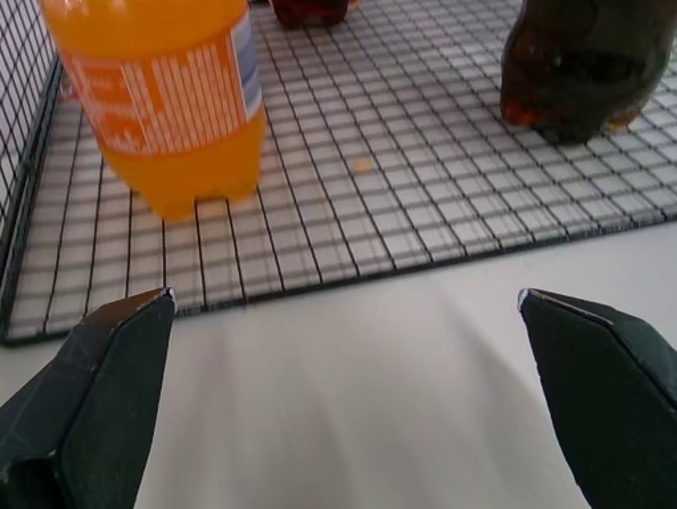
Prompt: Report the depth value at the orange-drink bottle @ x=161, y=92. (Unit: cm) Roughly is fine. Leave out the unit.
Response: 16

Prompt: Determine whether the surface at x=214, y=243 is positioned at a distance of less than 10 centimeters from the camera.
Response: No

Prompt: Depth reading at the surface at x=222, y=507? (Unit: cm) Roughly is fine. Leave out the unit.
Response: 13

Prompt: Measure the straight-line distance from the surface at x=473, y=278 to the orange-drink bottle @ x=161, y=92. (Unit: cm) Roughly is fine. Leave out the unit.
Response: 12

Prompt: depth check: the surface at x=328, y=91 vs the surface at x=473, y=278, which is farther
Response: surface at x=328, y=91

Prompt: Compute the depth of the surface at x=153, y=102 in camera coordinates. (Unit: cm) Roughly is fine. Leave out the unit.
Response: 17

